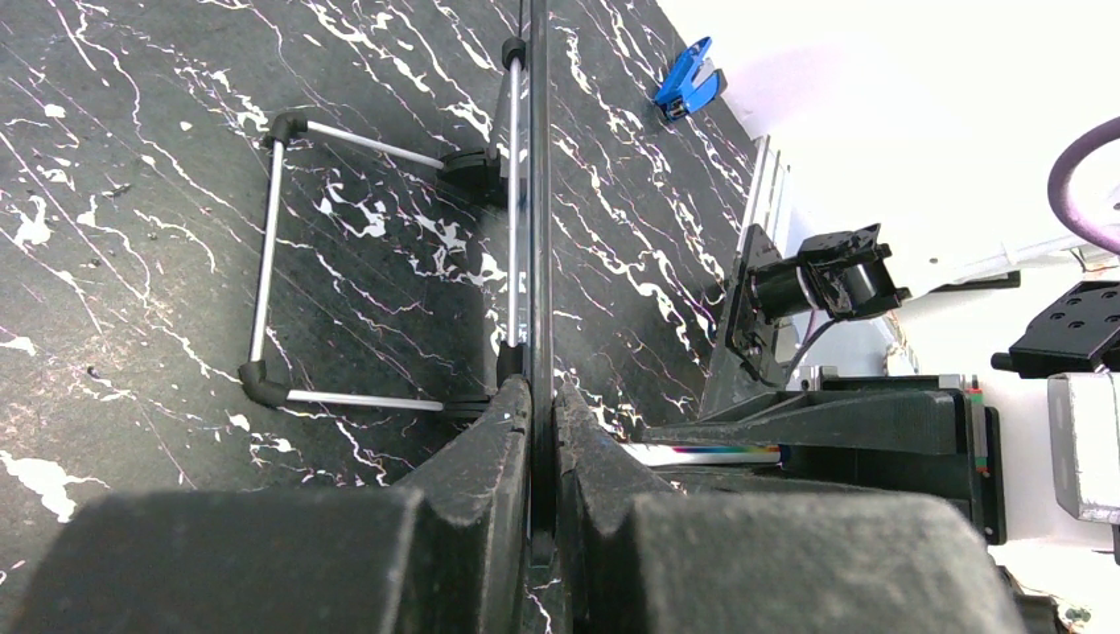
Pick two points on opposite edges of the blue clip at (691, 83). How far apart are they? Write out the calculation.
Actual size ≈ 6.0 cm
Edges: (676, 61), (706, 105)
Apparent size = √((706 − 676)² + (105 − 61)²) = 53 px
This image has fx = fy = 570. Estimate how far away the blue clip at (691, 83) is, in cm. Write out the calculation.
Distance = focal length × actual size / apparent size = 570 × 6.0 / 53 = 64.5 cm
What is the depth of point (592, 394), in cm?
42.1
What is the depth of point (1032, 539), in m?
0.190
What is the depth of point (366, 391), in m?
0.301
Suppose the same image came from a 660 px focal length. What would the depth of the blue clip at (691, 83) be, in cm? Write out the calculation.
Distance = focal length × actual size / apparent size = 660 × 6.0 / 53 = 74.7 cm
